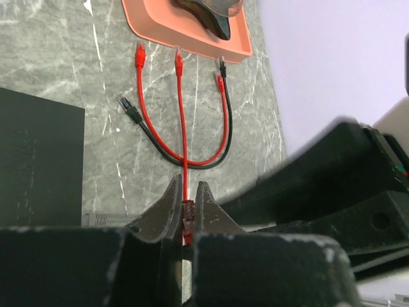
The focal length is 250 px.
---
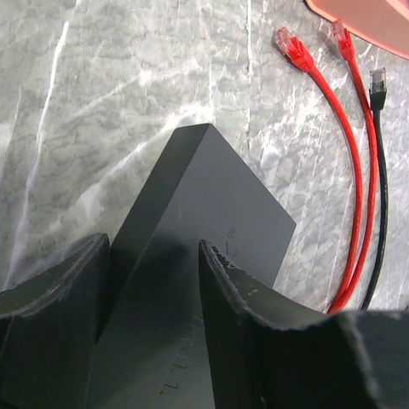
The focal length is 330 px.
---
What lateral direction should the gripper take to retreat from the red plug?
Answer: left
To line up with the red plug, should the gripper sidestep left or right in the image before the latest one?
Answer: left
